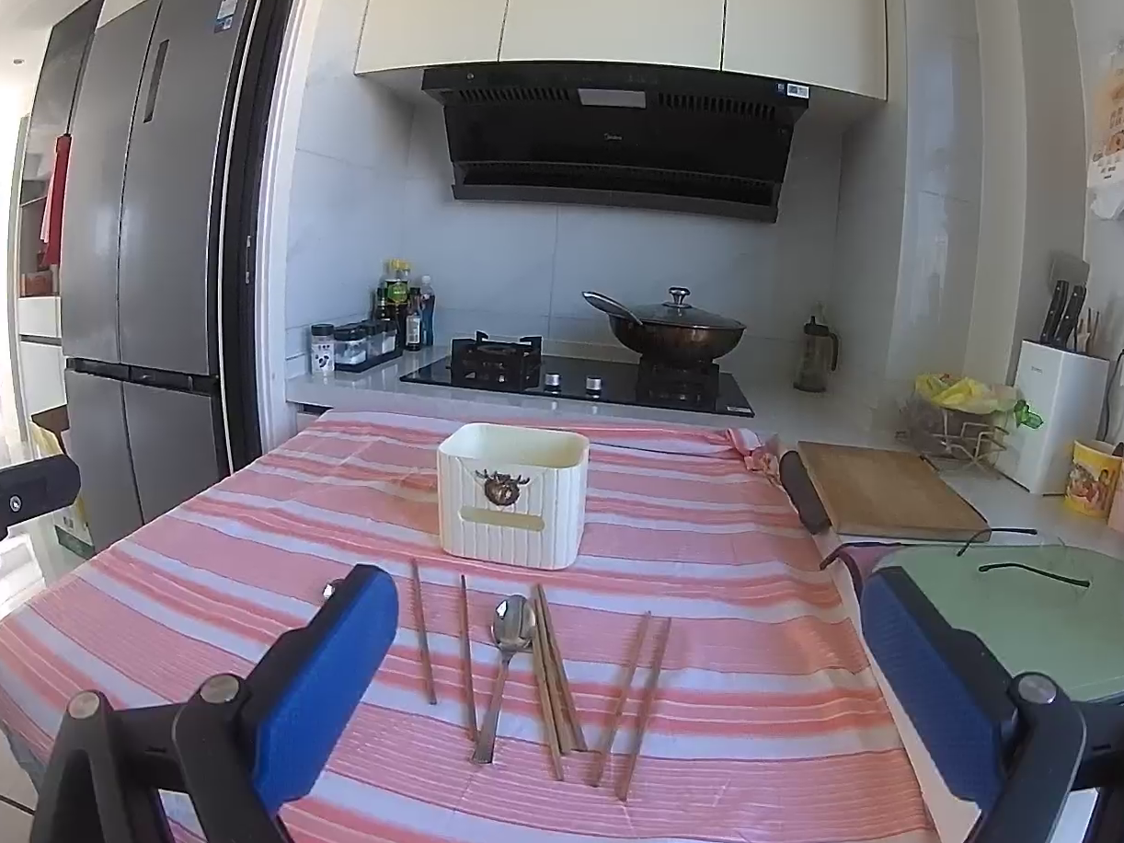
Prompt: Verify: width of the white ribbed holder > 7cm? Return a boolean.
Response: True

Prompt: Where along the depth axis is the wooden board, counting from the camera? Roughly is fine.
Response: Approx. 70cm.

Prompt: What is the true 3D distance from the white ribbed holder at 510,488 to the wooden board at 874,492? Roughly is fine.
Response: Approx. 47cm.

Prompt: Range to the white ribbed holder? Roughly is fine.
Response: Approx. 59cm.

